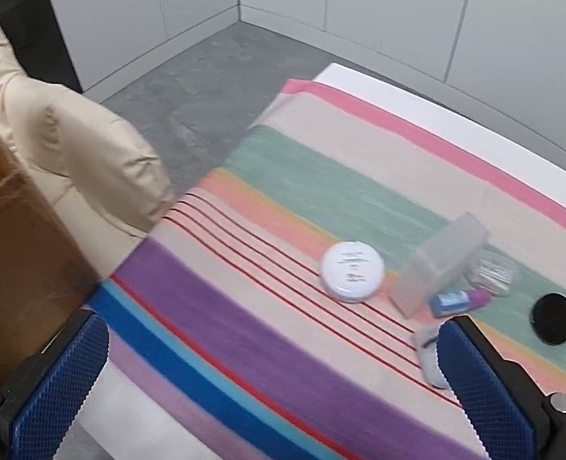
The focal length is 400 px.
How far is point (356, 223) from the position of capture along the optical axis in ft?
1.267

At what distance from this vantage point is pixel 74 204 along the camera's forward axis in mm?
456

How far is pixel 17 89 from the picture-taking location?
433 mm

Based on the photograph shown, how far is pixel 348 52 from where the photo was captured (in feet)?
4.222

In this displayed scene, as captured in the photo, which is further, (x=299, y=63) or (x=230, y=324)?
(x=299, y=63)

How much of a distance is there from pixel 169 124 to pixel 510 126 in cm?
106.5

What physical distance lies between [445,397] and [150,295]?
0.889 feet

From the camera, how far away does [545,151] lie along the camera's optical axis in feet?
3.356

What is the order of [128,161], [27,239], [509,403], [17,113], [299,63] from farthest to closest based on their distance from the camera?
1. [299,63]
2. [17,113]
3. [128,161]
4. [27,239]
5. [509,403]

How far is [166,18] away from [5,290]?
50.41 inches

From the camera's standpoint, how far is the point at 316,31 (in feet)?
4.313

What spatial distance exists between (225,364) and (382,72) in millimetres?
1214

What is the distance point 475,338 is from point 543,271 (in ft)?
1.121

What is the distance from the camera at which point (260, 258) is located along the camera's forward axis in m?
0.364

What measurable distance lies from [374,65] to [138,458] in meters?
1.320

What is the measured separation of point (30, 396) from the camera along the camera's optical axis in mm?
66

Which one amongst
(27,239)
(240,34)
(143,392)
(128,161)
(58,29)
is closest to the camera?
(27,239)

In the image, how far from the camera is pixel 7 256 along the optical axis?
0.227 m

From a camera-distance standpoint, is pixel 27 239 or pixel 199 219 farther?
pixel 199 219

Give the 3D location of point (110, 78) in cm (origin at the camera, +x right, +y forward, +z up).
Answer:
(-59.0, 118.6, 51.0)

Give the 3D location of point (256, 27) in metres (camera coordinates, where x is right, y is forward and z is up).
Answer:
(-0.105, 1.465, 0.823)

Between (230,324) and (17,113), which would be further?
(17,113)

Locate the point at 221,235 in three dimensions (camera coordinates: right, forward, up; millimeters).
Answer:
(-59, 378, -5)
